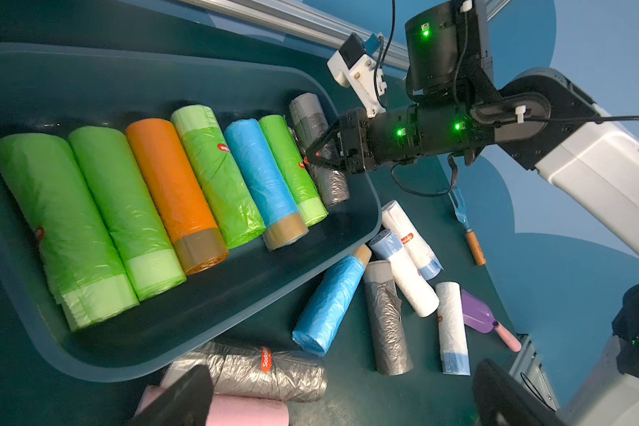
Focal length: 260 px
- estimated width of the grey roll at (x=383, y=301): 0.04 meters
- distance from camera to the orange roll at (x=163, y=162): 0.25 meters
